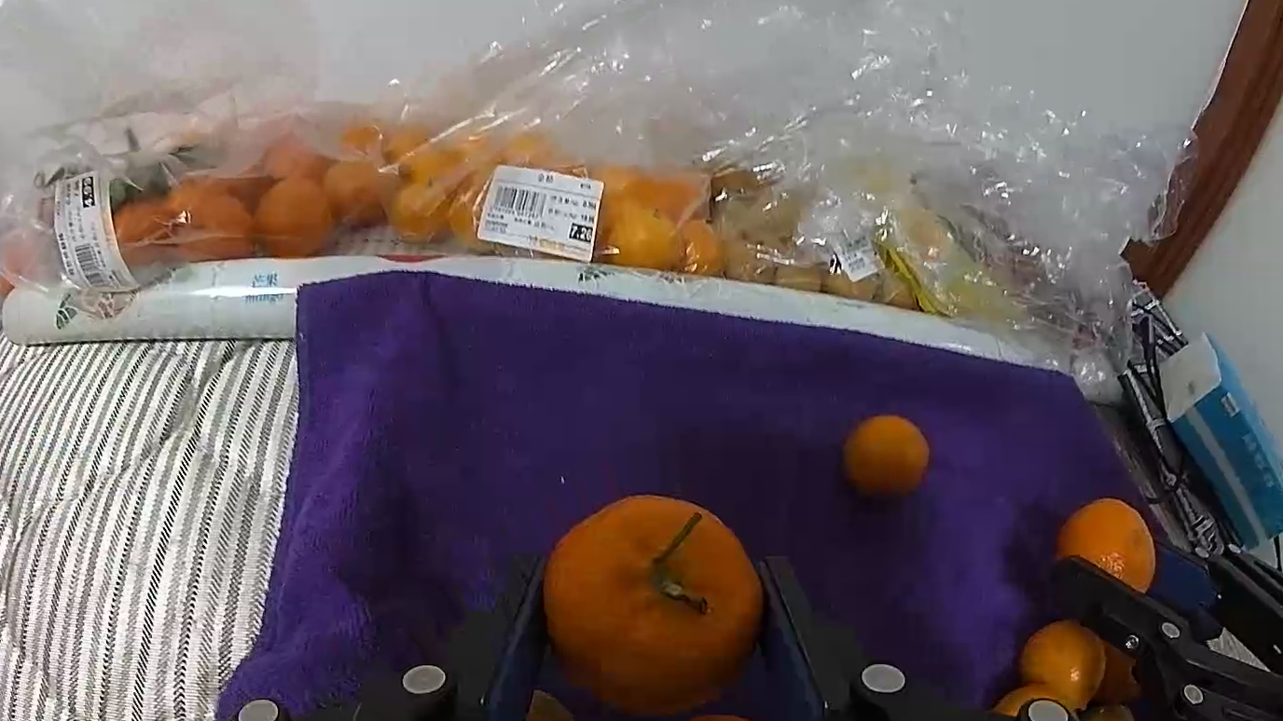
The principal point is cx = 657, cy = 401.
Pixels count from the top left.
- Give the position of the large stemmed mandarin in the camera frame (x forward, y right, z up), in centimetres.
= (9.4, 0.0, -3.3)
